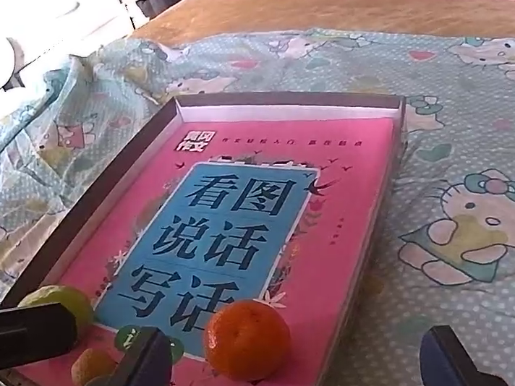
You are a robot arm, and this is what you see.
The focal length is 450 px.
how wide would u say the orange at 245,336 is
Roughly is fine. 4 cm
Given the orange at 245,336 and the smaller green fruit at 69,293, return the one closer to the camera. the orange
